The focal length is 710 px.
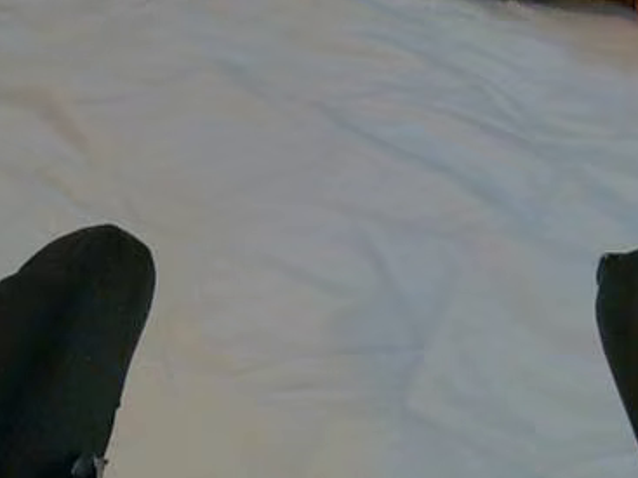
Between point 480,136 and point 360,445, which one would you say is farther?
point 480,136

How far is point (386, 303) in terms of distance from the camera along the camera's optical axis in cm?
31.7

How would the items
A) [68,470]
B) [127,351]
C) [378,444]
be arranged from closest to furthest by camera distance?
[68,470] → [127,351] → [378,444]

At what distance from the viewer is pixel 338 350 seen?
0.988 ft

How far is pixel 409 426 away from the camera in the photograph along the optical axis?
275 millimetres

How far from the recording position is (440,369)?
0.29 metres

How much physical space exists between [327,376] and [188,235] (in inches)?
4.30

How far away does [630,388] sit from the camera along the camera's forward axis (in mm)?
93

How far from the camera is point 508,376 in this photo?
0.941 ft

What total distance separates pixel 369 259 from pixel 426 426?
0.09m

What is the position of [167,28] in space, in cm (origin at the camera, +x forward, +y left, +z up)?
(50.8, 10.9, 15.2)

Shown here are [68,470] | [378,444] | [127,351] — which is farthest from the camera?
[378,444]

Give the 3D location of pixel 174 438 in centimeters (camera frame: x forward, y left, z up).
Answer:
(27.7, 5.6, -7.7)

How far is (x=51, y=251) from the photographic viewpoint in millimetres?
91

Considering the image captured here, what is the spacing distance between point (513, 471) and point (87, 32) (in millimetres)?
421

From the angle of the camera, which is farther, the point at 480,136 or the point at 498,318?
the point at 480,136

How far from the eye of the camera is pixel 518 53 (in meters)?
0.45

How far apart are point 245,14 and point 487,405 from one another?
34.8cm

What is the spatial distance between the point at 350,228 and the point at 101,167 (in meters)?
0.15

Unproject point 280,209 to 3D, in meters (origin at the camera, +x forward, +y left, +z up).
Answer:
(0.364, 0.019, 0.015)

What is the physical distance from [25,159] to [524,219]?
0.918ft

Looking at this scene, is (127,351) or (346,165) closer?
(127,351)

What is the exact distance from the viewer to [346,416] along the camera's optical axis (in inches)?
10.99
